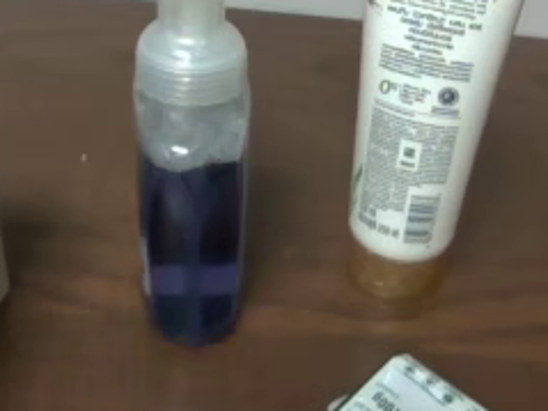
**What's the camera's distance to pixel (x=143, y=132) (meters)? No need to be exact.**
about 0.28 m

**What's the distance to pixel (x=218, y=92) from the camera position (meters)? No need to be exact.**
about 0.27 m

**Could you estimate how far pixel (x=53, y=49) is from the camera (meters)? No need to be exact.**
about 0.53 m

